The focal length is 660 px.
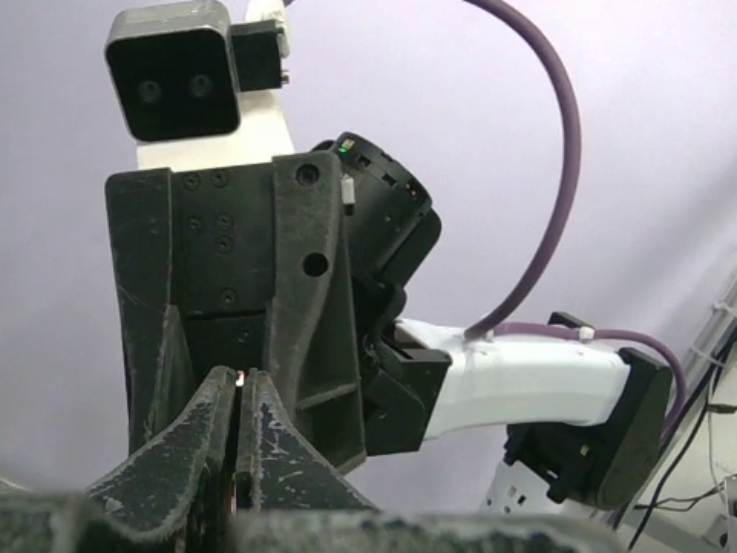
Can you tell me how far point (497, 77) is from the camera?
76.3cm

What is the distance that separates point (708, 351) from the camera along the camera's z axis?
0.829 m

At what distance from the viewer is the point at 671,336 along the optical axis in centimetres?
84.7

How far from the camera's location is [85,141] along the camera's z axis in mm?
714

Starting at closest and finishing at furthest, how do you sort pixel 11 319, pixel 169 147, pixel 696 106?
pixel 169 147 → pixel 11 319 → pixel 696 106

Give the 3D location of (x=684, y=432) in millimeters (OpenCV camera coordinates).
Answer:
(375, 189, 849)

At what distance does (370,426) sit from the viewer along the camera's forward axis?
1.075 feet

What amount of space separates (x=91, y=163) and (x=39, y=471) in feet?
1.282

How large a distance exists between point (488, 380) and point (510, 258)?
1.331 ft

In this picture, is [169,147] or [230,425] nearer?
[230,425]

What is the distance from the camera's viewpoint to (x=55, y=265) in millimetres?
732

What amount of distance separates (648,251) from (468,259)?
0.211 metres

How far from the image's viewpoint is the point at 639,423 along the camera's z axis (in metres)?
0.489

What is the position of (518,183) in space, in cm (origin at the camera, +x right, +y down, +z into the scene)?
(16.6, -10.5, 78.7)

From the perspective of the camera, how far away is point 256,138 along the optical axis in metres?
0.233

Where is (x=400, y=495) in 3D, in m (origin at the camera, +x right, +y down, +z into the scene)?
(0.039, 0.278, 0.841)

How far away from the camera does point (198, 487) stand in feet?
0.254

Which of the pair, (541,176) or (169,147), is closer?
(169,147)

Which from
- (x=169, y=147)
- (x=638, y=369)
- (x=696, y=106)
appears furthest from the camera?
(x=696, y=106)

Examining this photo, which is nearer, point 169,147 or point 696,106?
point 169,147

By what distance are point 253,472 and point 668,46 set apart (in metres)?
0.824

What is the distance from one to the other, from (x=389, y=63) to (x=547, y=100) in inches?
7.11

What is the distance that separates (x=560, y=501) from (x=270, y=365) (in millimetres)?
402
